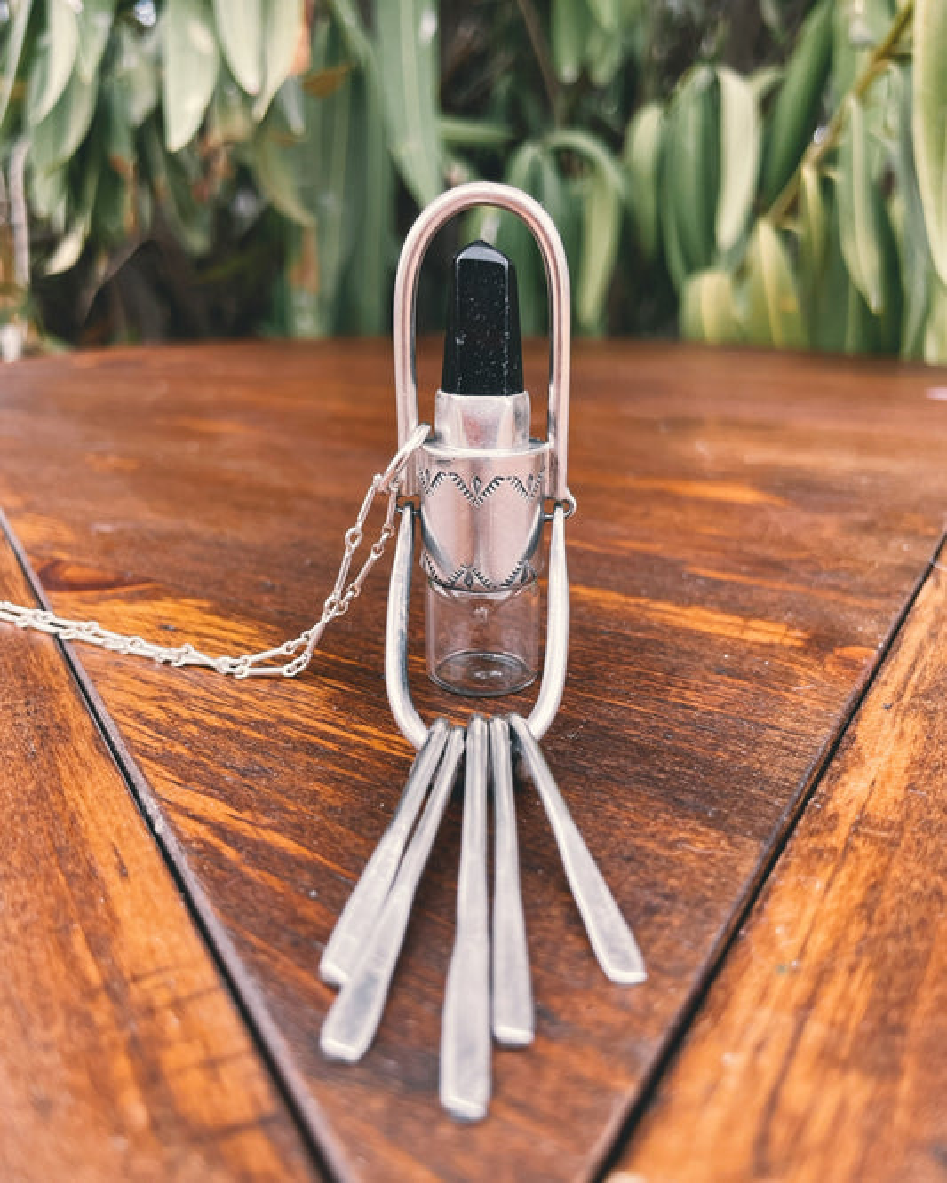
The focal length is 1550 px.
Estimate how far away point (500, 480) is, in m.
0.199
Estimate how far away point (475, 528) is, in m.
0.201
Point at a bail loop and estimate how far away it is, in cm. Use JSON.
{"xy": [557, 313], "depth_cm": 20.6}
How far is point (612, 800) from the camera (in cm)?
18.5
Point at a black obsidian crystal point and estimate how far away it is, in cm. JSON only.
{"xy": [482, 325], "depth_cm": 19.7}
